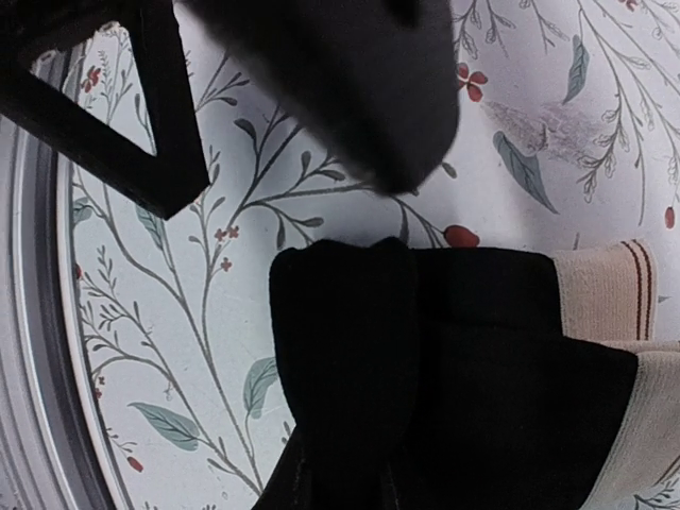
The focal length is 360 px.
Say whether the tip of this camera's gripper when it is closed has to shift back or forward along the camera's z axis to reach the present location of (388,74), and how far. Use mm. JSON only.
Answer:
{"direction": "back", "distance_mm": 66}

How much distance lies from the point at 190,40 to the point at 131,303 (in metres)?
0.111

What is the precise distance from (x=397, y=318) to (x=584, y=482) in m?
0.085

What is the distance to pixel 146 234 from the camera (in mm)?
123

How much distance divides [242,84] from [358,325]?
0.314 ft

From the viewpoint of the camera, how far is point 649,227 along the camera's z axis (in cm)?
9.5

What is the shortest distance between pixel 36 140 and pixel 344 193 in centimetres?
17.5

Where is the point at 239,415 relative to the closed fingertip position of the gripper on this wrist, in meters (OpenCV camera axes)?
(-0.036, 0.004, 0.019)

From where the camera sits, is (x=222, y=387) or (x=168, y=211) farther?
(x=222, y=387)

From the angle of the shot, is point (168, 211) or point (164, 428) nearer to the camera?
point (168, 211)

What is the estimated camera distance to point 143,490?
0.117 meters

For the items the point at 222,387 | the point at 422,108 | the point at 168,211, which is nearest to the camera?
the point at 422,108

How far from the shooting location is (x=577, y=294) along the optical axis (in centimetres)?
8.9

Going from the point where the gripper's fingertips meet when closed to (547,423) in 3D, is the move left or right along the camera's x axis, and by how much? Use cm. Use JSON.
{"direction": "right", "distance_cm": 5.8}

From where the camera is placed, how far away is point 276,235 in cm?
11.5

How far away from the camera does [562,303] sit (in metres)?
0.089

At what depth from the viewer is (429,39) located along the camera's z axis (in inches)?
1.25

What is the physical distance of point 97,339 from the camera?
124mm

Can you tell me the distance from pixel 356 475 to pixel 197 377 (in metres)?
0.073

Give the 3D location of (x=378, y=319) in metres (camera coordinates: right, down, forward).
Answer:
(0.009, 0.017, 0.090)

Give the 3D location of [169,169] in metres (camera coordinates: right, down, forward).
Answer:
(-0.042, -0.020, 0.081)

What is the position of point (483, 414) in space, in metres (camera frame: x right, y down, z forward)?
(0.039, 0.045, 0.088)

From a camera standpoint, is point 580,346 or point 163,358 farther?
point 163,358

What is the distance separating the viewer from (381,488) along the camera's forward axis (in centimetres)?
6.1

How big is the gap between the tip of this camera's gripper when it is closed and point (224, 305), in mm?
58

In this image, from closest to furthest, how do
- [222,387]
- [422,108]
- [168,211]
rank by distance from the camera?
[422,108]
[168,211]
[222,387]

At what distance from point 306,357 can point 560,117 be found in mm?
112
